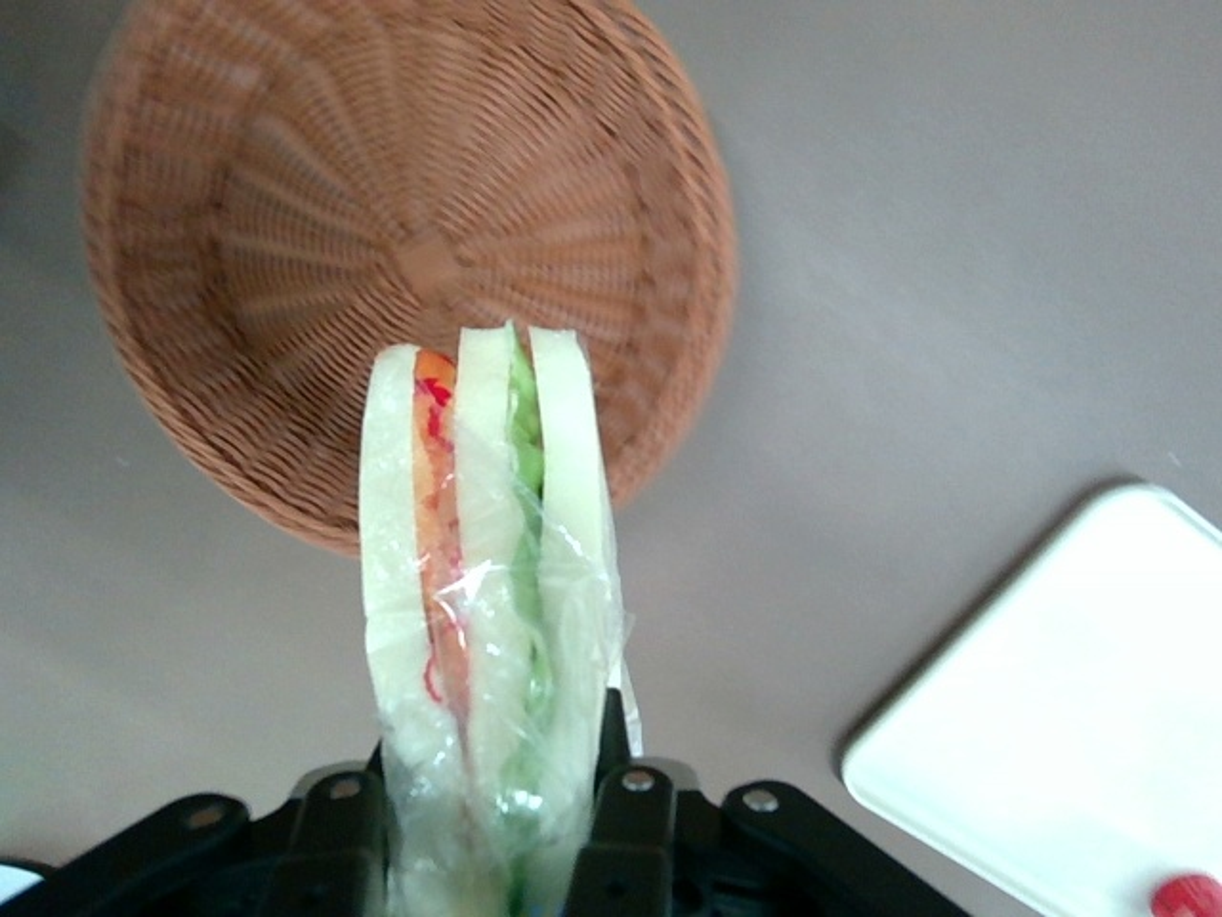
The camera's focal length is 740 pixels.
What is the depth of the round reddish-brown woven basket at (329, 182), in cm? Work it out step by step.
Physical size: about 29.2 cm
Edges: (92, 276), (734, 276)
Size in pixels = 734 - 92 = 642 px
Distance from the camera = focal length * physical size / size in pixels = 740 * 29.2 / 642 = 33.7 cm
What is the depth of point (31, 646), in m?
0.467
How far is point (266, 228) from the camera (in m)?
0.367
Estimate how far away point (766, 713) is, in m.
0.474
